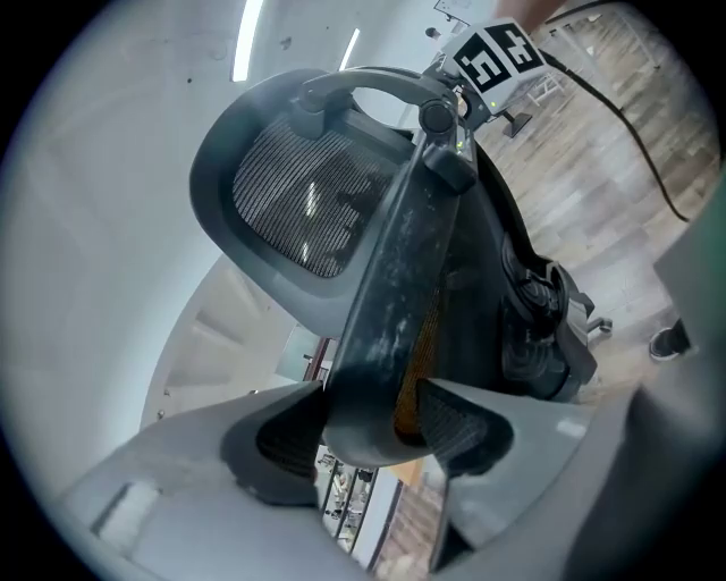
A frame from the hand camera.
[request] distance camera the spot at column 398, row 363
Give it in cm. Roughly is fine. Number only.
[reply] 8
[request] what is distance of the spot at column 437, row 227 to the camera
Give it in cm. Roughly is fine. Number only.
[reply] 9
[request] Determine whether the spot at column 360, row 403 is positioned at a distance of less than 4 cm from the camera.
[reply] no
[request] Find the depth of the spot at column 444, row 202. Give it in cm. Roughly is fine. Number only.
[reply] 9
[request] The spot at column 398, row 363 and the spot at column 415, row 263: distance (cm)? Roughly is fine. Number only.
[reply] 5
